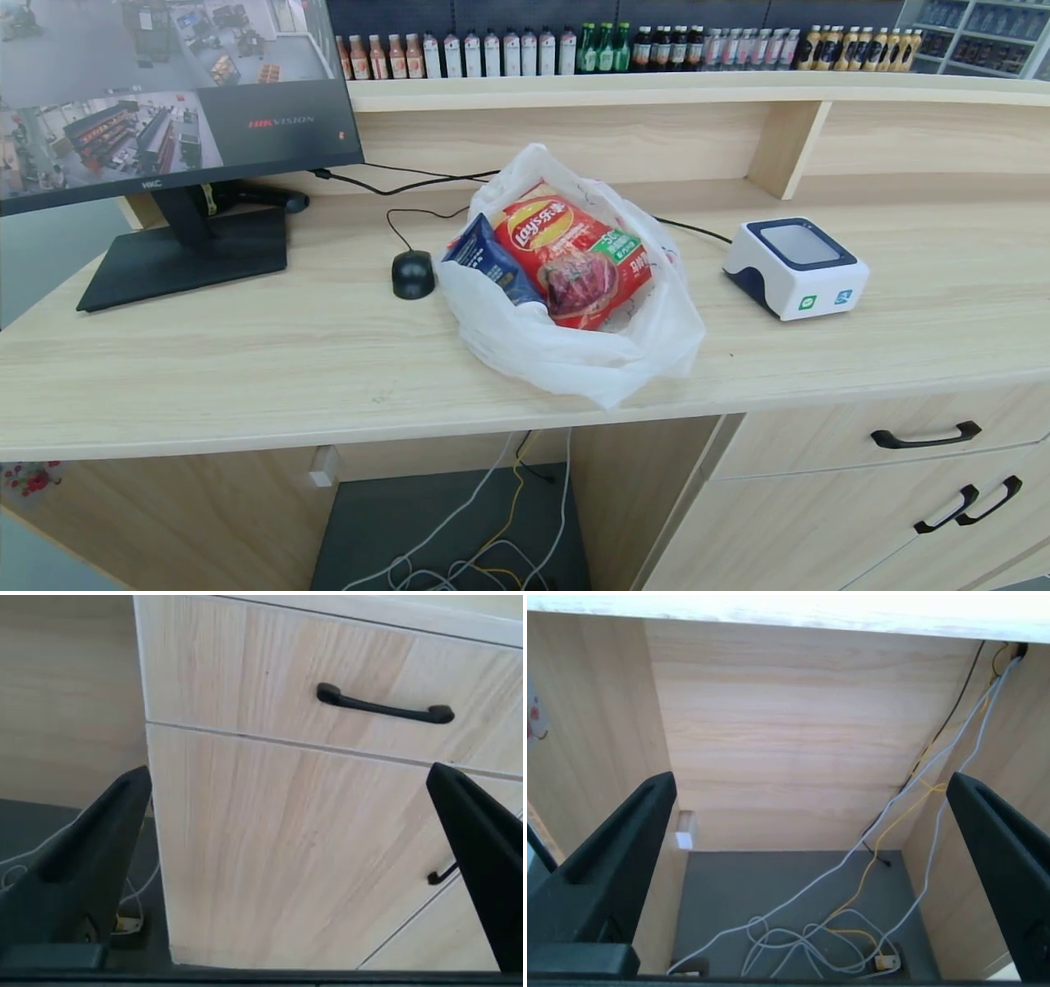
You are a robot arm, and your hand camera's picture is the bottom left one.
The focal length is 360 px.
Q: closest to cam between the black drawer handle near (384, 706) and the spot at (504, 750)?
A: The black drawer handle near (384, 706)
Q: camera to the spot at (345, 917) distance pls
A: Approximately 72.6 centimetres
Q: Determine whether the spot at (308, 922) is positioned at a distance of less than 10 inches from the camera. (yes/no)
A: No
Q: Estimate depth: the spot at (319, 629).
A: Approximately 29.1 centimetres
